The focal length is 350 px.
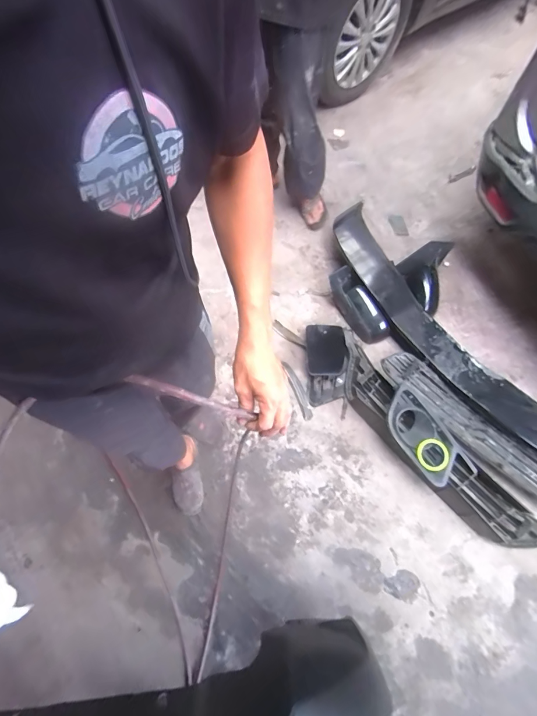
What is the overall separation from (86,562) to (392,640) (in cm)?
98.9

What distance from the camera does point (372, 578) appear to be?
111.8cm

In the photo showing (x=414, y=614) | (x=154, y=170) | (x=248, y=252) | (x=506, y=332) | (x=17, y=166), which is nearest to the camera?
(x=17, y=166)

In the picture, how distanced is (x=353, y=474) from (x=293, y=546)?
31.0 centimetres

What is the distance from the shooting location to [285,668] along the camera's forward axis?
2.394 ft

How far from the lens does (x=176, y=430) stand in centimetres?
102.6

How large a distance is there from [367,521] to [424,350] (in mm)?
632

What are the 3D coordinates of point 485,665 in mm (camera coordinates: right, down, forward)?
(648, 919, 1039)

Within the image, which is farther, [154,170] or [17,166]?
[154,170]

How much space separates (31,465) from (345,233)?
1.532 m

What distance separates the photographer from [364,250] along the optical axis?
1493mm

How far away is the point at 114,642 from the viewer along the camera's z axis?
3.402ft

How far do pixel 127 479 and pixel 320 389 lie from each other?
2.485 feet

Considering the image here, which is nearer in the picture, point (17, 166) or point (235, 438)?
point (17, 166)

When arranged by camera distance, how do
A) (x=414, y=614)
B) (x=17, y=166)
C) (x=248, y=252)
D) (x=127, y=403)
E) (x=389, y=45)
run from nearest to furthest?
(x=17, y=166), (x=248, y=252), (x=127, y=403), (x=414, y=614), (x=389, y=45)

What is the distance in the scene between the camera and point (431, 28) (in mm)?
2015

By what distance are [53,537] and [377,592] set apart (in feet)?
3.472

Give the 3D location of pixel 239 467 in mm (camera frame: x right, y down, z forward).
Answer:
(-102, 388, 1229)

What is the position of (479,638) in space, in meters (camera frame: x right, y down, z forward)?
(0.644, 0.857, 1.062)

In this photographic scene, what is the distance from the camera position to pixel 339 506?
1.179 metres

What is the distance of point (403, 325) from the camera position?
51.95 inches

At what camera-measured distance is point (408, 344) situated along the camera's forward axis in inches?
49.85
